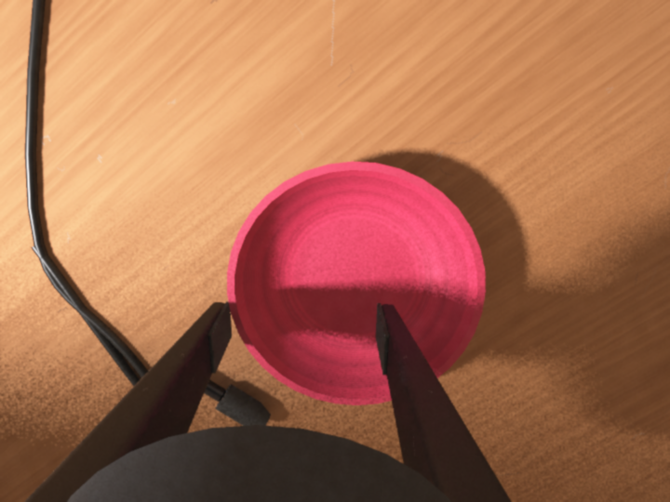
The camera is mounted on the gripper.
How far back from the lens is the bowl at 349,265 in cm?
18
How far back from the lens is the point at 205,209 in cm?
18
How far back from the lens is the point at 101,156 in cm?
18
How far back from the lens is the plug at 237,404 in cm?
19
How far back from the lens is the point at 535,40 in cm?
16
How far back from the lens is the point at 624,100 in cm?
16
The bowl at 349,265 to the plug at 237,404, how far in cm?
8
